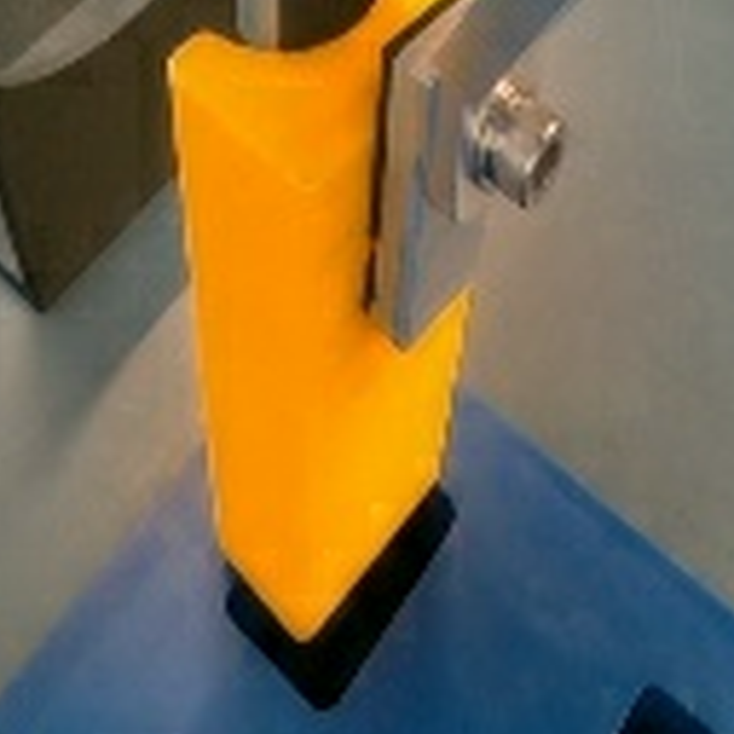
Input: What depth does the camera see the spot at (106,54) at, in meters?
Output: About 0.279 m
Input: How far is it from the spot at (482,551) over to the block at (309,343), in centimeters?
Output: About 8.8 cm
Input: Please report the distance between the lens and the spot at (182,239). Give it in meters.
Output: About 0.318 m
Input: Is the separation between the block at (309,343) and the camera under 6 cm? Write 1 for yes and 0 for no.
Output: 0
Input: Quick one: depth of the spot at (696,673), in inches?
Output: About 7.9 in
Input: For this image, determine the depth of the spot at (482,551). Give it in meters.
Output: About 0.212 m
